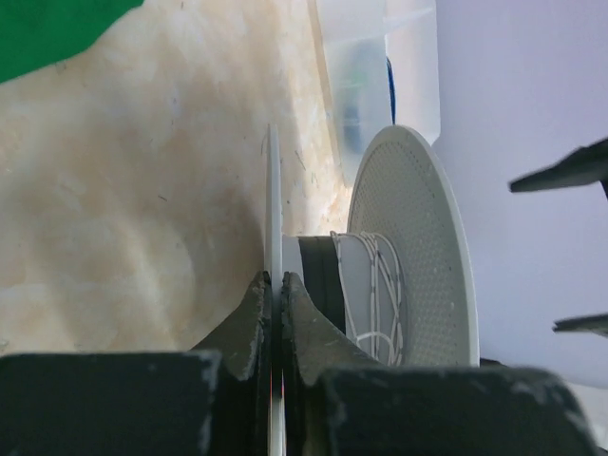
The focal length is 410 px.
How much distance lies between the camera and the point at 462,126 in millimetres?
713

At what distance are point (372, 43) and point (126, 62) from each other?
0.221 metres

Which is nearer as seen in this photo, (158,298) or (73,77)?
(73,77)

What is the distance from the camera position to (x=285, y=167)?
1.103 feet

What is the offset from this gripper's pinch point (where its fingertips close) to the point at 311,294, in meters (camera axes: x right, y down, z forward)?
(0.012, 0.011, 0.040)

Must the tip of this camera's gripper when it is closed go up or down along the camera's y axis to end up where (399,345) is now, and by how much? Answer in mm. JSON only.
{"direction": "down", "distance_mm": 32}

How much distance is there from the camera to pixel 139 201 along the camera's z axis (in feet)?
0.712

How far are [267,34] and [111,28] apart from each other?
0.133 metres

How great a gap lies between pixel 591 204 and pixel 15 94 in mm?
775

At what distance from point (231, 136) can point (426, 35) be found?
1.062 ft

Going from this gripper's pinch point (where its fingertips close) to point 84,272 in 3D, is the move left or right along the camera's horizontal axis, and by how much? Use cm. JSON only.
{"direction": "left", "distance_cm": 9.8}

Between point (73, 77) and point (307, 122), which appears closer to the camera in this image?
point (73, 77)

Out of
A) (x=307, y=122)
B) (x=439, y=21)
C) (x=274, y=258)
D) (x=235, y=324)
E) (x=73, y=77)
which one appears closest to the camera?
(x=235, y=324)

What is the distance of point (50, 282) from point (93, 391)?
179 millimetres

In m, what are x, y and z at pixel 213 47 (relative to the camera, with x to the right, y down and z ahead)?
(-0.057, -0.113, 0.254)

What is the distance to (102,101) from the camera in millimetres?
193

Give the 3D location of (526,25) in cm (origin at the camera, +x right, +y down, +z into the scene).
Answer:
(32.0, -29.3, 60.8)

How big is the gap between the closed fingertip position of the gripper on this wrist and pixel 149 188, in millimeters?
113

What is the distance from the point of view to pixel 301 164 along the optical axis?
1.174ft

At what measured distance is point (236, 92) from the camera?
277mm

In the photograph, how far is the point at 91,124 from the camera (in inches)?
7.45

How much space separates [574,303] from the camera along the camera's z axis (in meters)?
0.765

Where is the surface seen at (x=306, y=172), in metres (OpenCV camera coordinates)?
(0.001, -0.049, 0.365)

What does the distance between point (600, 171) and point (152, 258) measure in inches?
9.43

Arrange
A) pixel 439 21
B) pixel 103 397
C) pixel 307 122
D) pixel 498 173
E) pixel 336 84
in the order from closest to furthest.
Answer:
pixel 103 397 → pixel 307 122 → pixel 336 84 → pixel 439 21 → pixel 498 173

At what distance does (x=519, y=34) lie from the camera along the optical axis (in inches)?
24.29
